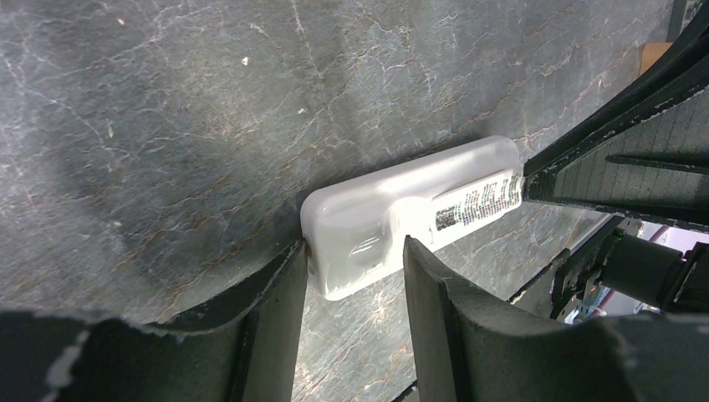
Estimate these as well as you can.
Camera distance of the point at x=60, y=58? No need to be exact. 9 centimeters
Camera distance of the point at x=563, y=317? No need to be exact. 38 centimeters
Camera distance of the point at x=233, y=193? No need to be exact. 13 centimeters
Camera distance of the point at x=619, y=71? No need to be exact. 30 centimeters
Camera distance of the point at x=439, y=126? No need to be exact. 18 centimeters
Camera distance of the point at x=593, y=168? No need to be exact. 15 centimeters
